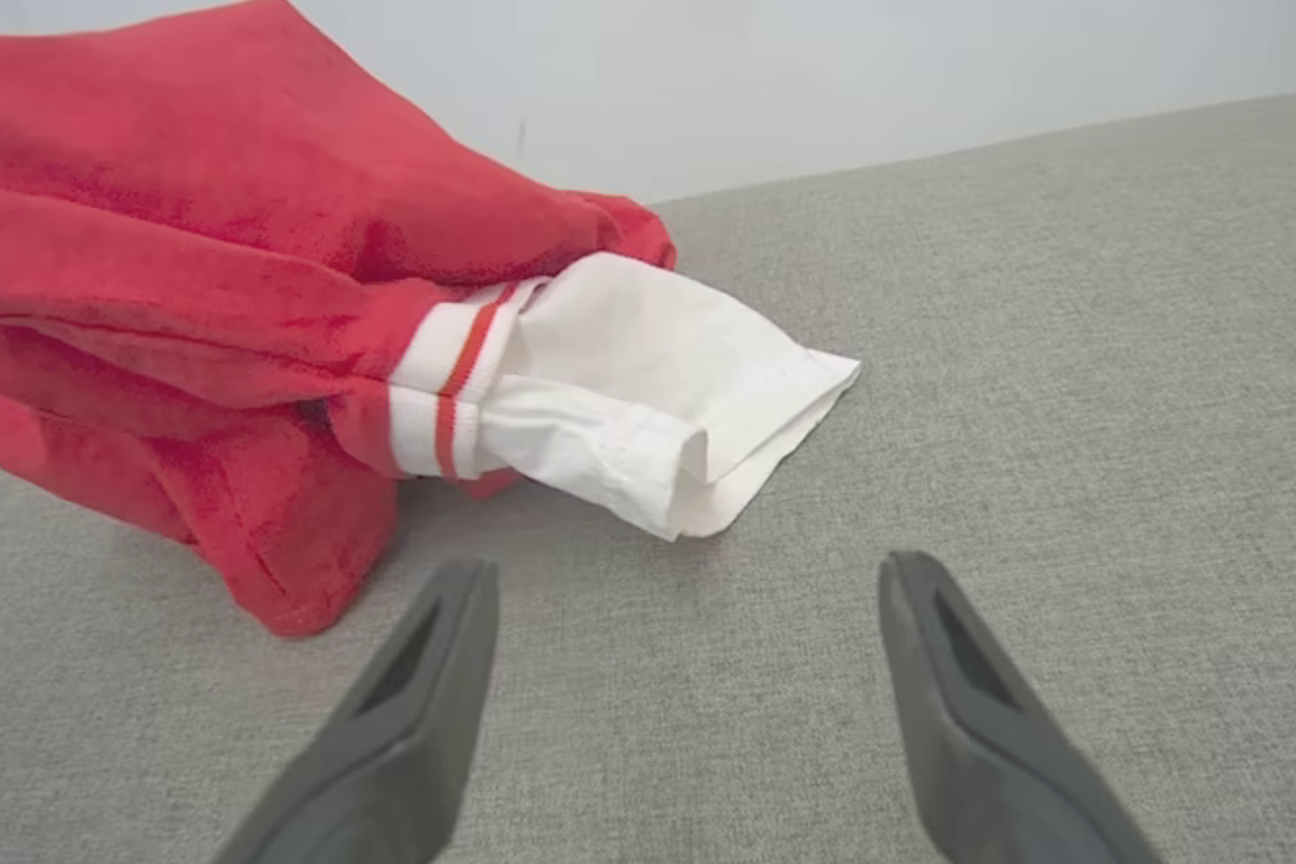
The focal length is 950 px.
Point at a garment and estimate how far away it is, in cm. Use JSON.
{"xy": [197, 270], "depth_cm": 18.1}
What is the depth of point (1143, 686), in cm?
20.0
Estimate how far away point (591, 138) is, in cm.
59.9
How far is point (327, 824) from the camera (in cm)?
7.4
